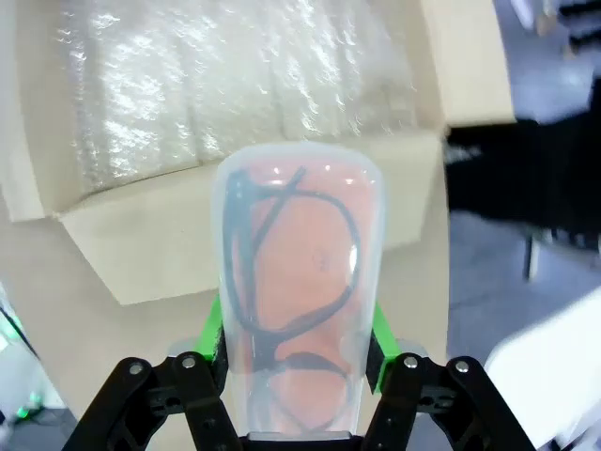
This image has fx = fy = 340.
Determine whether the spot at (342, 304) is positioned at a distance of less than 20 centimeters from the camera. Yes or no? Yes
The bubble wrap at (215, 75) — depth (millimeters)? Close to 307 millimeters.
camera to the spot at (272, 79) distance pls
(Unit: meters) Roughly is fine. 0.32 meters, roughly.
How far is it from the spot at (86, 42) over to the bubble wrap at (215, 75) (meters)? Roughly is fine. I'd say 0.15 meters.
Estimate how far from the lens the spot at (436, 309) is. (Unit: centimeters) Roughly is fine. Looks like 45 centimeters.
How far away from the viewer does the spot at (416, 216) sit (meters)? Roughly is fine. The depth is 0.34 meters.
